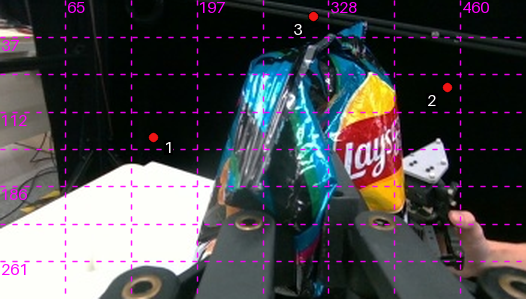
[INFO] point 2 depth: 112 cm
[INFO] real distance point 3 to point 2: 53 cm
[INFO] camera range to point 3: 116 cm
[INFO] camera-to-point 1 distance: 160 cm
